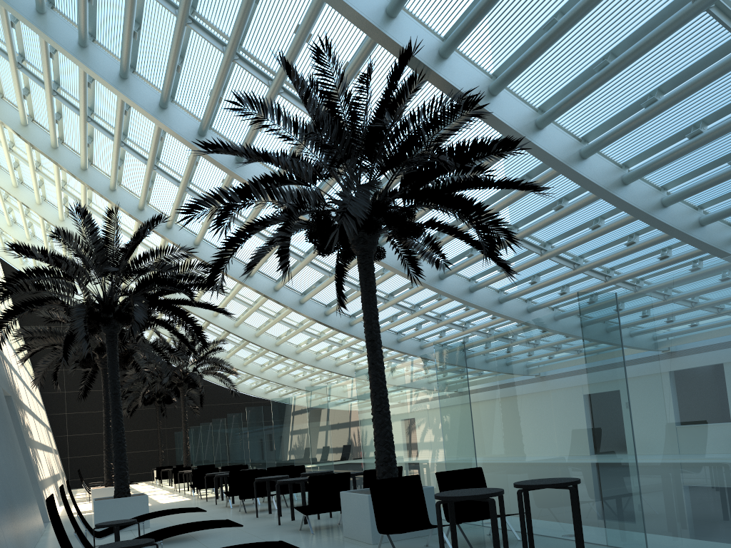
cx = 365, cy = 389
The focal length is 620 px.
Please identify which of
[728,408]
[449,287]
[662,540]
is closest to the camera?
[728,408]

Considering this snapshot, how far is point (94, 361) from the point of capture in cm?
1921

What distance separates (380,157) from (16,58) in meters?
12.0

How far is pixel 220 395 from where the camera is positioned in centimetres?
3828

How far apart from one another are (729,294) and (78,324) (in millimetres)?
10365

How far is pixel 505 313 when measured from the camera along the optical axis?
666 inches

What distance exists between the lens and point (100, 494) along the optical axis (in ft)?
57.5

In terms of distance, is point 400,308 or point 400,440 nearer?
point 400,440

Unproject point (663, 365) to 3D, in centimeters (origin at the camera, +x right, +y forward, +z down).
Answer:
(284, 593, -23)

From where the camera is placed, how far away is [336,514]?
1171 cm

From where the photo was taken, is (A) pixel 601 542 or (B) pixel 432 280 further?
(B) pixel 432 280

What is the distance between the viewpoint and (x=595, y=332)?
6.23 metres

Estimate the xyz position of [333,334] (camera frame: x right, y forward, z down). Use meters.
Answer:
(-1.18, 23.16, -2.07)

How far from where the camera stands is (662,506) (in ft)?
19.8

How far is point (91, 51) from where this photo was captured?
13197mm

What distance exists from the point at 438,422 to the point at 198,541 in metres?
4.22

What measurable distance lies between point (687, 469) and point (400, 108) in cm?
510

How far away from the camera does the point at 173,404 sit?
37.1 meters

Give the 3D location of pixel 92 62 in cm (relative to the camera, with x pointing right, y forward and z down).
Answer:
(-578, 1318, -694)

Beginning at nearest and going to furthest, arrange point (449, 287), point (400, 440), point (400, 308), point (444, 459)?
point (444, 459)
point (400, 440)
point (449, 287)
point (400, 308)

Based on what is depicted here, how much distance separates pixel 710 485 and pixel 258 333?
22.1m

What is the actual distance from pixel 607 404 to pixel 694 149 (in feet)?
18.5

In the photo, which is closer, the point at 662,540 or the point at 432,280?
the point at 662,540
